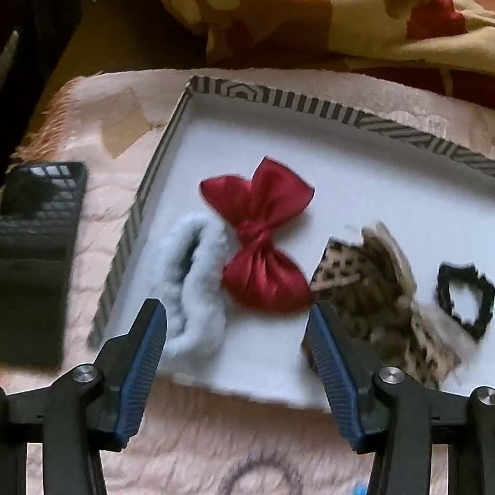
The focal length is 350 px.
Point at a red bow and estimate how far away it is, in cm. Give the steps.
Position in the image: (260, 276)
Edge pixels: (253, 174), (285, 312)
Span in the image = √((285 − 253)² + (312 − 174)²) = 142 px
Physical span ≈ 9.5 cm
Distance from the camera = focal length × physical span / span in the image = 350 × 9.5 / 142 = 23.4 cm
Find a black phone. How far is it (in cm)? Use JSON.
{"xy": [23, 289], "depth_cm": 20.4}
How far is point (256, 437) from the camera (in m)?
0.183
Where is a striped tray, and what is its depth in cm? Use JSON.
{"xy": [453, 206], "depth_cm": 26.8}
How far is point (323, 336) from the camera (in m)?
0.101
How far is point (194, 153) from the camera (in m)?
0.270
